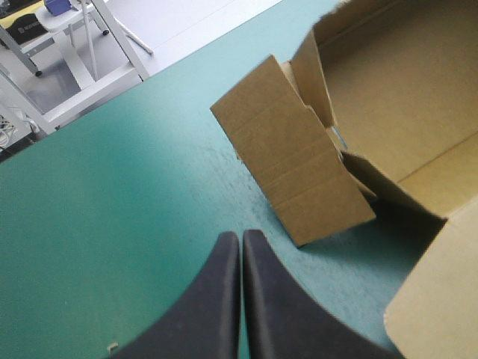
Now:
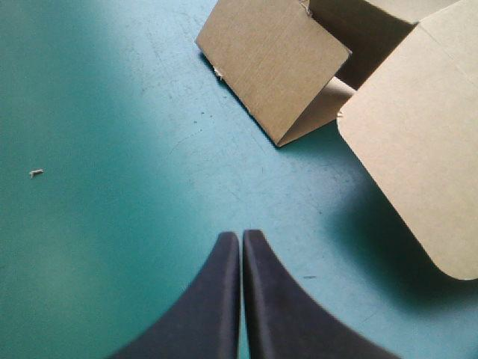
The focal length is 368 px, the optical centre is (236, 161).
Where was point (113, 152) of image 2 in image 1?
hidden
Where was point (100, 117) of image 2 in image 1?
[158, 288]
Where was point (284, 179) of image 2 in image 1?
hidden
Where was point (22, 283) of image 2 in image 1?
out of view
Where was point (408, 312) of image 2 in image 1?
out of view
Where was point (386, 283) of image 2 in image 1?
out of view
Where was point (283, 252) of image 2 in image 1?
out of view
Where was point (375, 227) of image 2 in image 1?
out of view
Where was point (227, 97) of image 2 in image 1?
hidden
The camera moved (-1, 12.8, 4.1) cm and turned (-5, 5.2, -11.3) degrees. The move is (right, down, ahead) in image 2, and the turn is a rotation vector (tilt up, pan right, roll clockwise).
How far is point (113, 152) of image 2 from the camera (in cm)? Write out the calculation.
Match in image 1: hidden, so can't triangulate
Depth by eye ~ 34.7 cm
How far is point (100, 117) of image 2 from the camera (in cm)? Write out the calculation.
Match in image 1: (158, 288)
Lens distortion: small
With the camera's turn undone = (158, 288) rotated by (5, -5.2, 11.3) degrees = (104, 235)
Parallax in y = 235 - 117 = 118 px
Pixels from centre = 235 - 161 = 74 px
Depth = (focal length * move down - pixels from centre * move ahead) / parallax = (368 * 12.8 - 74 * 4.1) / 118 = (4710.4 - 303.4) / 118 = 4407 / 118 = 37.3 cm
